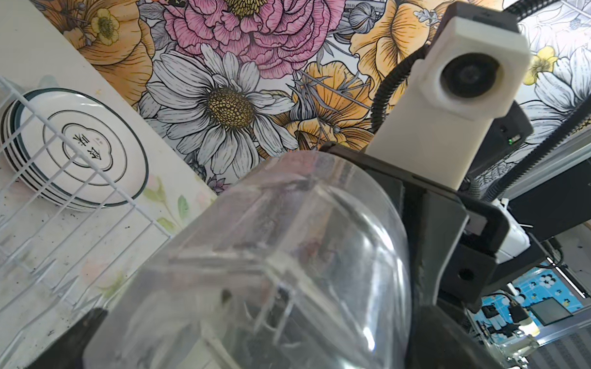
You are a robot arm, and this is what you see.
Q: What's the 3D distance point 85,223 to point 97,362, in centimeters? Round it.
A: 41 centimeters.
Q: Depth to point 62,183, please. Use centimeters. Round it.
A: 36 centimeters.
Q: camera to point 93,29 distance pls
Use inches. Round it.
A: 23 inches.
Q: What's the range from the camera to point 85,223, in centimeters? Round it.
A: 41 centimeters.
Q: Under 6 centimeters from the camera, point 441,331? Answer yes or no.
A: No.
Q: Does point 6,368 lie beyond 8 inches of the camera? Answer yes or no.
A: Yes.
